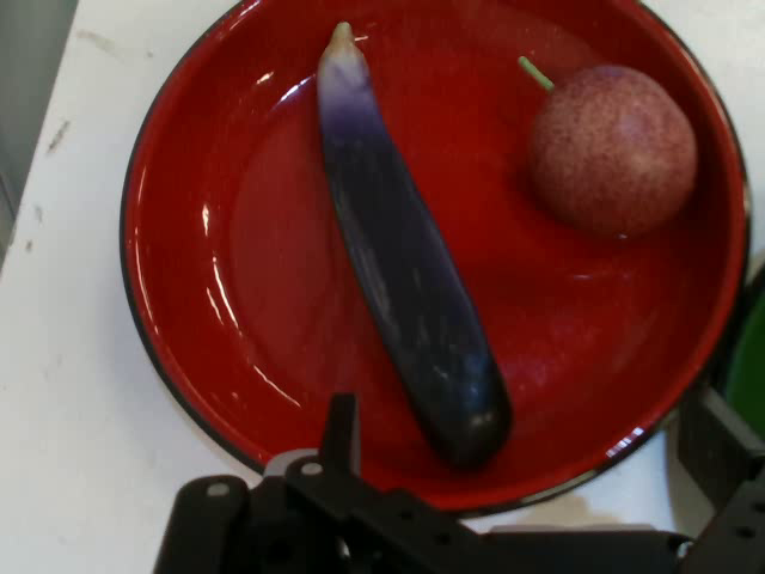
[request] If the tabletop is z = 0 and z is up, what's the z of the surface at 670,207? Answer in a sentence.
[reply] Relative to the tabletop, the height of the surface at 670,207 is 3.7 centimeters.
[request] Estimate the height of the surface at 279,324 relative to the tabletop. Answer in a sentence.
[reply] Measured up from the tabletop, the surface at 279,324 is at 0.0 centimeters.
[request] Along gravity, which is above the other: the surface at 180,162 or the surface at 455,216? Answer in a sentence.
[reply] The one that's higher is the surface at 180,162.
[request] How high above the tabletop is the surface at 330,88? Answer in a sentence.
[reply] Relative to the tabletop, the height of the surface at 330,88 is 3.0 centimeters.
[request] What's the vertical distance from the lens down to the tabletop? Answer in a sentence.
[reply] The camera is 29.3 centimeters above the tabletop.
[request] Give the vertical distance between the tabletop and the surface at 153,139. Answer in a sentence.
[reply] The surface at 153,139 is 3.6 centimeters above the tabletop.
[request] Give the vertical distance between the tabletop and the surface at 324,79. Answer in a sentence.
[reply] Relative to the tabletop, the height of the surface at 324,79 is 2.8 centimeters.
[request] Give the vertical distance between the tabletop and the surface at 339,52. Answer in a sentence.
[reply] Relative to the tabletop, the height of the surface at 339,52 is 2.5 centimeters.
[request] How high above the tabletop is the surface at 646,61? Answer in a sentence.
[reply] The surface at 646,61 is 2.6 centimeters above the tabletop.
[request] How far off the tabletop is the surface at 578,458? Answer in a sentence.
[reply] Relative to the tabletop, the height of the surface at 578,458 is 3.2 centimeters.
